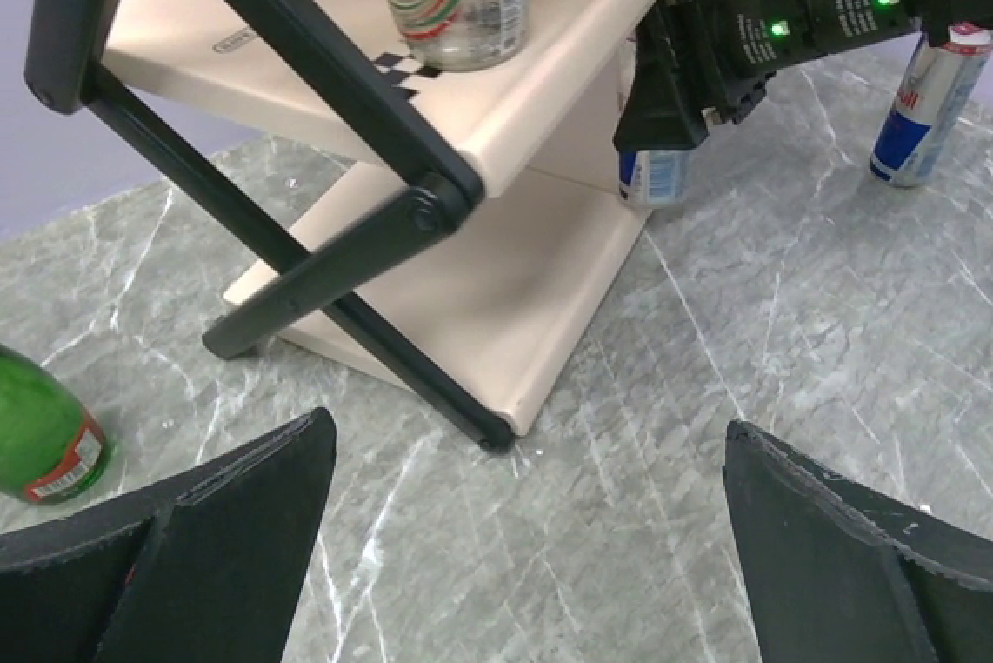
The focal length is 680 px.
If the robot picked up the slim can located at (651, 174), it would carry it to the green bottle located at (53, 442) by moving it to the left in the frame.
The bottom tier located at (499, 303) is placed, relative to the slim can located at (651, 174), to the left in this shot.
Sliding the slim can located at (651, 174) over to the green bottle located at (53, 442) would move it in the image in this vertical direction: down.
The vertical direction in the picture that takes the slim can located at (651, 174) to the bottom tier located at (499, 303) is down.
